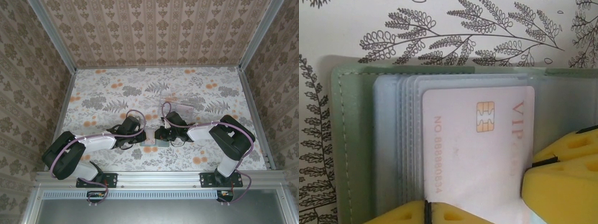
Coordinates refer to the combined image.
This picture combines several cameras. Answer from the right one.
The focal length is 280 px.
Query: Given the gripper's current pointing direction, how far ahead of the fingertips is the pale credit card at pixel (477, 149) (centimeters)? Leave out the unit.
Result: 1.9
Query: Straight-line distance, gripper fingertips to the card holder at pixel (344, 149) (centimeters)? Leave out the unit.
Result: 3.5
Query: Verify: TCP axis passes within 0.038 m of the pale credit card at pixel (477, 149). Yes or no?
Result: Yes.
